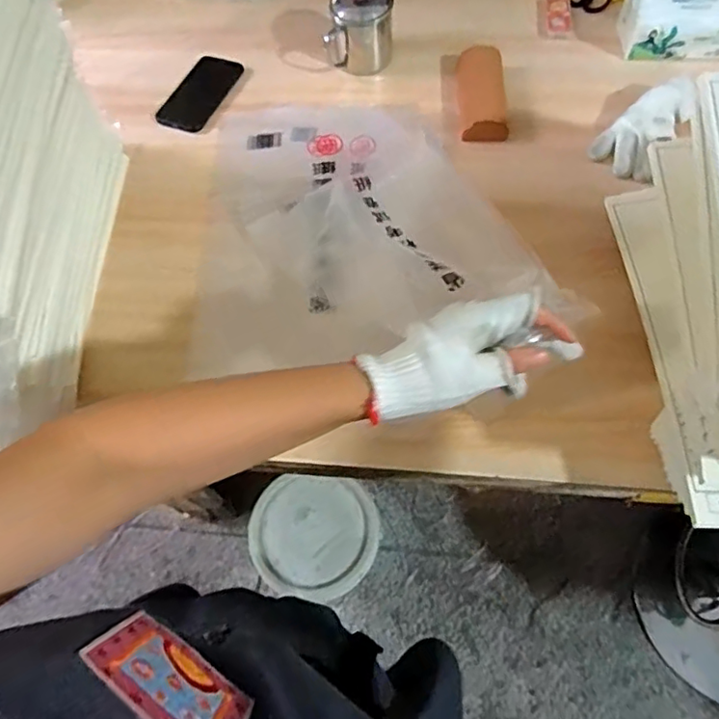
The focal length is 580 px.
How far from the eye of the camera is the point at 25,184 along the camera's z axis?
0.55m

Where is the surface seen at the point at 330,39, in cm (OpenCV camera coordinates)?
(-4.1, -45.3, 79.1)

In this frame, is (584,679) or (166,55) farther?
(584,679)

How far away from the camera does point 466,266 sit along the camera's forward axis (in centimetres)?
66.2

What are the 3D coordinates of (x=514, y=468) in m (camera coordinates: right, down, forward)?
(0.156, 0.109, 0.595)

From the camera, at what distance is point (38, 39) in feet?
1.84

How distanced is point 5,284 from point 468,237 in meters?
0.46

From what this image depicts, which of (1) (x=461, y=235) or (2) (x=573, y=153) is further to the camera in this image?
(2) (x=573, y=153)

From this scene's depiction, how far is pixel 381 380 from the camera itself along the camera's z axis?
40.6cm

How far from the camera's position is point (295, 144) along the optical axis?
0.81 m

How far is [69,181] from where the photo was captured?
658 mm

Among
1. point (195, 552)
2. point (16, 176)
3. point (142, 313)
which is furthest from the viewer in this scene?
point (195, 552)

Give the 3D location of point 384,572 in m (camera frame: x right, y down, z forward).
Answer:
(0.056, 0.477, 1.342)

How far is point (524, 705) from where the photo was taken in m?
1.22

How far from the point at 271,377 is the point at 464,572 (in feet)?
3.49

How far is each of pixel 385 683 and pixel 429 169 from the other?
51.8cm

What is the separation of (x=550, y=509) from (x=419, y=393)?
104.9cm

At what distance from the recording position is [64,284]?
65.0 cm

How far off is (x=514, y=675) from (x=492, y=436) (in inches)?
34.02

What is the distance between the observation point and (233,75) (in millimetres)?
873

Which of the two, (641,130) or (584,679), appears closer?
(641,130)

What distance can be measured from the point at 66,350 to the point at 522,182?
1.948ft

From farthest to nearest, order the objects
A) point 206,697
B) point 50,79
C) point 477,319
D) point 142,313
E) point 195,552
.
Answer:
point 195,552
point 142,313
point 50,79
point 477,319
point 206,697
